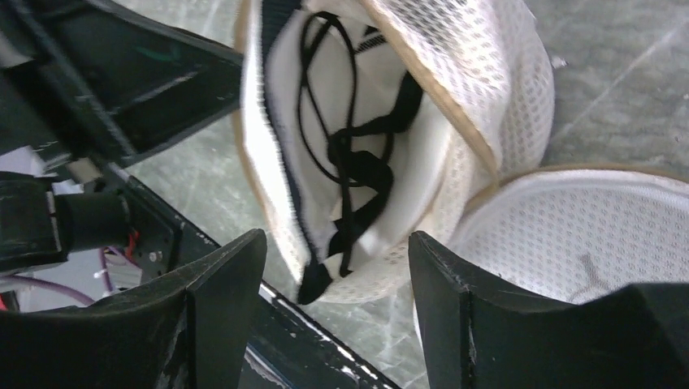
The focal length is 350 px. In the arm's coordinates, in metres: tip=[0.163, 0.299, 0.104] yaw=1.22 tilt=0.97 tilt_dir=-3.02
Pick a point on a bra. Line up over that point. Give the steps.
Bra: at (357, 162)
Spot straight below the gripper: (423, 217)
Gap right in the image: about -0.026 m
Gap up in the image: about 0.034 m
Image right, in the arm's axes = (cos(yaw), sin(yaw)) = (cos(1.22), sin(1.22)) = (0.344, 0.939)
Image up, in the arm's axes = (-sin(yaw), cos(yaw)) = (-0.939, 0.344)
Move = gap right * image right + gap up * image up = -0.026 * (0.344, 0.939) + 0.034 * (-0.939, 0.344) = (-0.041, -0.013) m
Goal = tip + move = (0.163, 0.299) + (-0.041, -0.013) = (0.122, 0.286) m
Distance to move = sqrt((-0.041)^2 + (-0.013)^2) = 0.043 m
Lined up already (within 0.02 m)? 0.043 >= 0.02, so no
